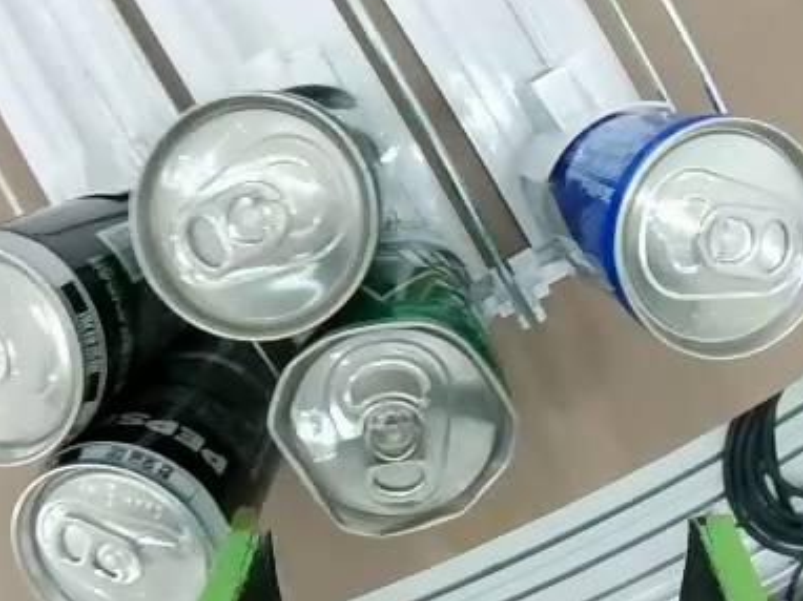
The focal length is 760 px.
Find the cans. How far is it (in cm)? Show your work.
Position in the image: (255, 215)
Endpoints: (241, 94), (268, 339)
Size in the image = √((268 - 241)² + (339 - 94)²) = 246 px
Actual size ≈ 5.0 cm
Distance from the camera = focal length × actual size / size in the image = 760 × 5.0 / 246 = 15.4 cm
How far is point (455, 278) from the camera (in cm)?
20.6
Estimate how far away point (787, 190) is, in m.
0.143
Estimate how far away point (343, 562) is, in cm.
33.4
